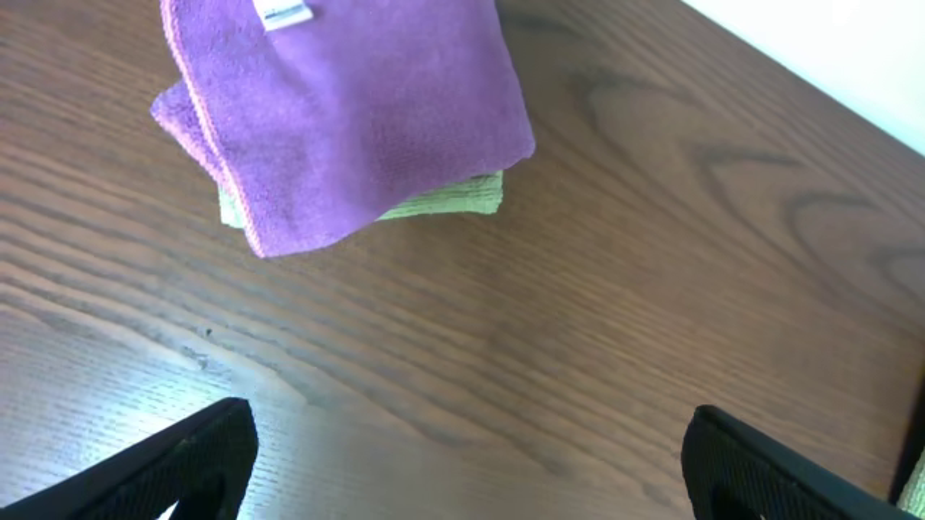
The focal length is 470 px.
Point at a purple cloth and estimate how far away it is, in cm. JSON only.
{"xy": [344, 110], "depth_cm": 21.4}
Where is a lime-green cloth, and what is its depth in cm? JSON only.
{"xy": [473, 195], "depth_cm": 27.3}
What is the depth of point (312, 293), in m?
0.271
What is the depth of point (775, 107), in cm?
36.6
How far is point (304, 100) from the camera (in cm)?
21.0
